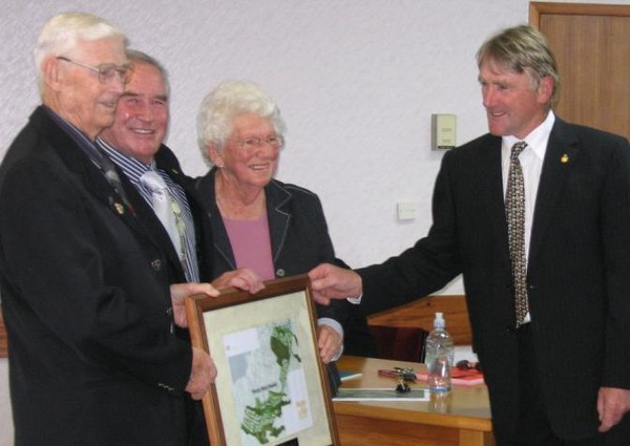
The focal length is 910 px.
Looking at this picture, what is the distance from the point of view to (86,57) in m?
2.33

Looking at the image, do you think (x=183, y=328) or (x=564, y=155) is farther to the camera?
(x=564, y=155)

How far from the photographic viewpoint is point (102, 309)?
2.16m

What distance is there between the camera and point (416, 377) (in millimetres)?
3557

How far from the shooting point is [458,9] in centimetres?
538

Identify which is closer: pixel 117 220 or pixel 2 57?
pixel 117 220

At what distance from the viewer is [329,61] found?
5.18m

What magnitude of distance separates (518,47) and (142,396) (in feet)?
5.79

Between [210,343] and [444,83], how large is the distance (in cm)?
328

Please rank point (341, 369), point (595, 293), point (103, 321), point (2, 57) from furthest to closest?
point (2, 57)
point (341, 369)
point (595, 293)
point (103, 321)

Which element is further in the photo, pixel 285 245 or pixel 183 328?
pixel 285 245

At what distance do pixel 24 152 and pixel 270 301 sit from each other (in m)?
0.87

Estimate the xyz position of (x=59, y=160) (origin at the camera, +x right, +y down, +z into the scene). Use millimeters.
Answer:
(-632, -156, 2244)

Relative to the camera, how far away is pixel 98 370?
2250 millimetres

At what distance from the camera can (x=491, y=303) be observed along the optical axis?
128 inches

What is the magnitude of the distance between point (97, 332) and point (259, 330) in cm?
64

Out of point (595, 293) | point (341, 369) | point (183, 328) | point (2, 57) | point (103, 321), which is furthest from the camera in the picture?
point (2, 57)

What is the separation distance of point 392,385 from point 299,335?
80 cm

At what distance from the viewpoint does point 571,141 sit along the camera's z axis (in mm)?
3174

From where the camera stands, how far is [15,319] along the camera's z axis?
2.27 meters

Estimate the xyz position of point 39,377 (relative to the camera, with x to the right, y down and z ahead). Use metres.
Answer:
(-0.68, 0.38, 2.23)

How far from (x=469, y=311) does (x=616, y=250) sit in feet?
2.01

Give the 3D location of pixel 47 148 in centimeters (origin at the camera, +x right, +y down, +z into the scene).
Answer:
(-66, -19, 226)
